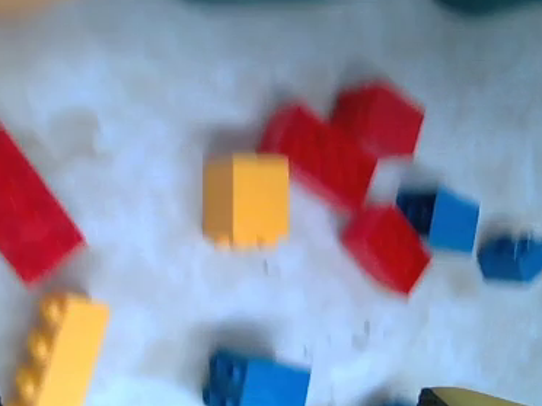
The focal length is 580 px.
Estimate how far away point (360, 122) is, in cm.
31.2
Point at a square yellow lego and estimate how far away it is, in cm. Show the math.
Pixel: (248, 191)
Edges: (246, 154), (246, 248)
Size in the image = 248 − 154 = 94 px
Real size ≈ 4.4 cm
Depth = focal length × real size / size in the image = 580 × 4.4 / 94 = 27.1 cm
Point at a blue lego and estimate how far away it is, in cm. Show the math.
Pixel: (251, 389)
Edges: (208, 380), (305, 402)
Size in the image = √((305 − 208)² + (402 − 380)²) = 99 px
Real size ≈ 4.9 cm
Depth = focal length × real size / size in the image = 580 × 4.9 / 99 = 28.7 cm
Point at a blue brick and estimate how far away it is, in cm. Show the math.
Pixel: (510, 258)
Edges: (514, 236), (514, 281)
Size in the image = 281 − 236 = 45 px
Real size ≈ 3.0 cm
Depth = focal length × real size / size in the image = 580 × 3.0 / 45 = 38.7 cm
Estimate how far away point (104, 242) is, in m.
0.27
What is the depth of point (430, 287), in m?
0.37
